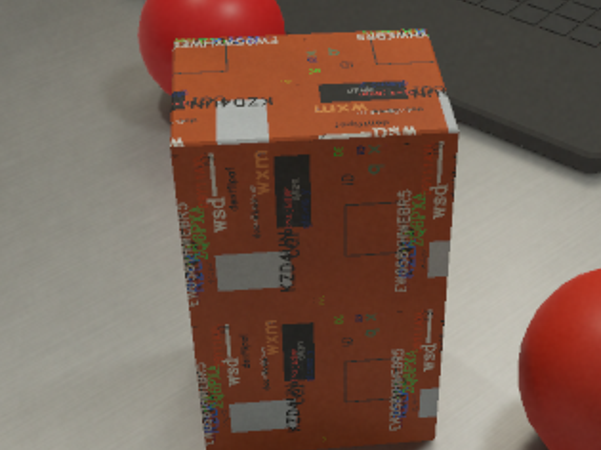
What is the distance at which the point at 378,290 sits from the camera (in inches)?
14.05

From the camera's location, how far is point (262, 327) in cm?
36.3

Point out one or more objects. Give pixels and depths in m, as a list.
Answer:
- box [313,235]: 0.341 m

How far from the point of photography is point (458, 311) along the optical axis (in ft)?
1.500

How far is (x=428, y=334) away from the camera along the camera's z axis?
14.58 inches

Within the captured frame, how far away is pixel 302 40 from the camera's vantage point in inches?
14.26

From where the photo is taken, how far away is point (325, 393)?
0.384 meters
